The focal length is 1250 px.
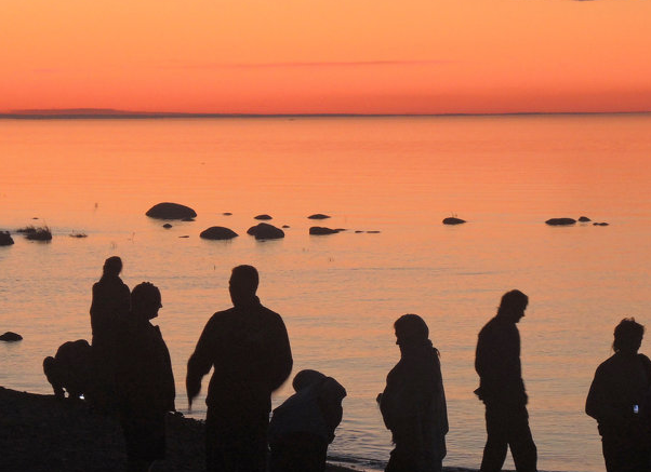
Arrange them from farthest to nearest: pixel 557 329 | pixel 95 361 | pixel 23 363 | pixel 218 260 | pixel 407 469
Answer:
pixel 218 260, pixel 557 329, pixel 23 363, pixel 95 361, pixel 407 469

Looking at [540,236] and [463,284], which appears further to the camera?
[540,236]

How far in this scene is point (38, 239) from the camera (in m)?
68.3

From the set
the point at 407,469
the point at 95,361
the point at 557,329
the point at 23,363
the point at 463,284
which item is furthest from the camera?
the point at 463,284

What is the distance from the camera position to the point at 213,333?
9.30 metres

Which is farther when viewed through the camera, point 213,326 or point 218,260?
point 218,260

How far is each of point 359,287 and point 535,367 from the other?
18.6 m

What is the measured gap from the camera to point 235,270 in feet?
30.7

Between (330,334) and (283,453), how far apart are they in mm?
28705

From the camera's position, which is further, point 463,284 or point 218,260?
point 218,260

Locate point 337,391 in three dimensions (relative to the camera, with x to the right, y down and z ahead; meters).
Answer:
(0.09, 1.14, 9.08)

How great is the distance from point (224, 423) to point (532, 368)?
23196mm

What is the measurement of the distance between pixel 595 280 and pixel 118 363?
4494cm

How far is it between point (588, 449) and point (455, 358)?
11796 mm

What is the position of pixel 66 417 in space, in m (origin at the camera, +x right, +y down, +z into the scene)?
(-3.35, 2.36, 16.27)

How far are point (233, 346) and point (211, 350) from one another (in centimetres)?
18

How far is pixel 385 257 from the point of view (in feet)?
202

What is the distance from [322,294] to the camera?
4776 cm

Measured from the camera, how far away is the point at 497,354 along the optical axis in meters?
12.5

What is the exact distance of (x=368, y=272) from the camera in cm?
5540

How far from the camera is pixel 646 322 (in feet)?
139

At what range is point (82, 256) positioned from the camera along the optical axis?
61823 millimetres

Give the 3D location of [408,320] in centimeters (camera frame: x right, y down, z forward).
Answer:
(58, 59, 873)
